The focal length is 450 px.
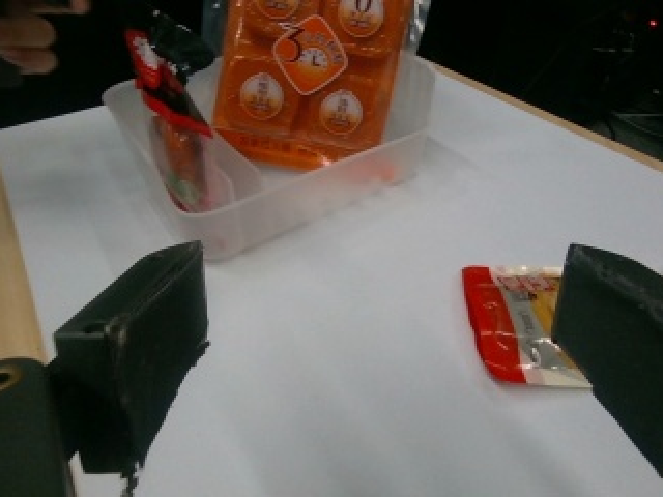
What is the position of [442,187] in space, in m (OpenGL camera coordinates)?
(0.098, 0.054, -0.396)

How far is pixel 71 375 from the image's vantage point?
2.46 inches

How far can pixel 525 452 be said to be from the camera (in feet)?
0.74

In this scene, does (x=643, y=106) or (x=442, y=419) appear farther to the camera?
(x=643, y=106)

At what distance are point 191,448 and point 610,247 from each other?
31.7 cm

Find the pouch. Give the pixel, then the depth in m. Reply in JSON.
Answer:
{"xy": [514, 336], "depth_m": 0.257}

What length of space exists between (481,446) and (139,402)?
0.681 ft

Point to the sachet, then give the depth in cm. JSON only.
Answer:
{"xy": [170, 94], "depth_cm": 28.3}

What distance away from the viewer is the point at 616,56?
159.5cm

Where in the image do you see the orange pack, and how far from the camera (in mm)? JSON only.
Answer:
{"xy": [322, 71], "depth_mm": 372}

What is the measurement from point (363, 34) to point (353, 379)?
0.890ft

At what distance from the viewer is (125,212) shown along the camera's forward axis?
0.38m

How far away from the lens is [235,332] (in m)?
0.29

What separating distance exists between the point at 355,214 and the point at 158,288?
30.4cm

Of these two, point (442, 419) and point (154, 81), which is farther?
point (154, 81)

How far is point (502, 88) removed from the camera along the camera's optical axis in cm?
158.3

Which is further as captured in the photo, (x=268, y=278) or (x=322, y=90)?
(x=322, y=90)

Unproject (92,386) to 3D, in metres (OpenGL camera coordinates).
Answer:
(-0.033, -0.019, -0.063)

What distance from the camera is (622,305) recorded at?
7.3cm

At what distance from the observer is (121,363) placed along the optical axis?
0.06 m
